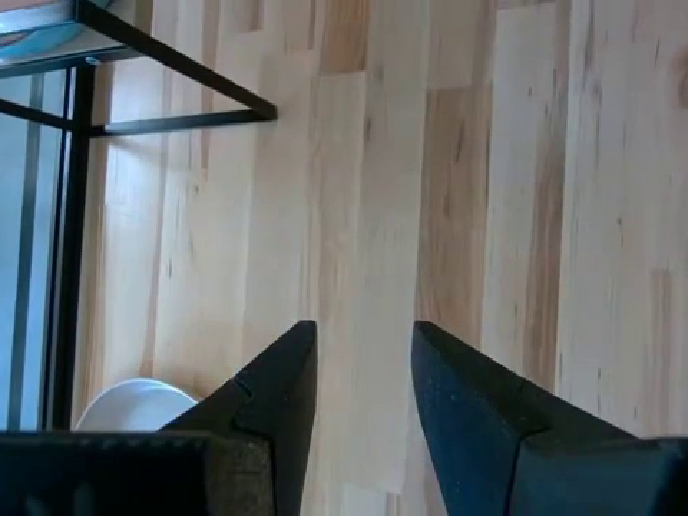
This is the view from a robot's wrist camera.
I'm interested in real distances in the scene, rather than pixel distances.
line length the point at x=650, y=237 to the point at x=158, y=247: 14 in.
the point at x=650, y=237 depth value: 11 in.
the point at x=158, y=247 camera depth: 16 in.
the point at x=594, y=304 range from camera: 11 in.
